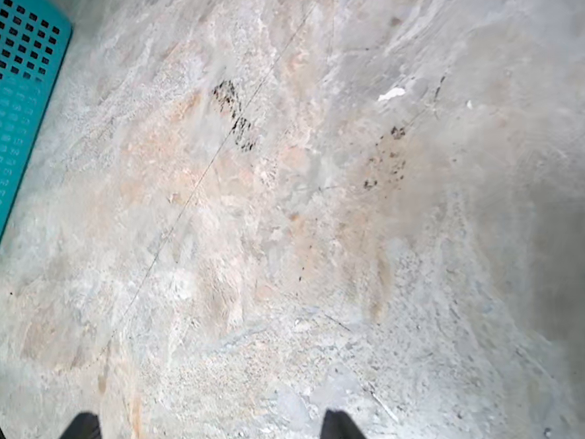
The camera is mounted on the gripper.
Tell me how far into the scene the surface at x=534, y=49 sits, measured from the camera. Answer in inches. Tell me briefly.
The camera is separated from the surface at x=534, y=49 by 7.0 inches.
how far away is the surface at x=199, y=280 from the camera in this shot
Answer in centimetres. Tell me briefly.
From the viewpoint of this photo, the surface at x=199, y=280 is 24.5 centimetres away.
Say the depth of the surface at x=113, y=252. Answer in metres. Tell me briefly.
The depth of the surface at x=113, y=252 is 0.297 metres.
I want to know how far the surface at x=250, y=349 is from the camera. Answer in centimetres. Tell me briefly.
The camera is separated from the surface at x=250, y=349 by 21.6 centimetres.
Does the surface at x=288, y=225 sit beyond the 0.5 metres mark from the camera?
No.
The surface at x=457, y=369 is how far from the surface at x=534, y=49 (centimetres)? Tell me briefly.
Straight-line distance, the surface at x=534, y=49 to the surface at x=457, y=369: 10.7 centimetres.
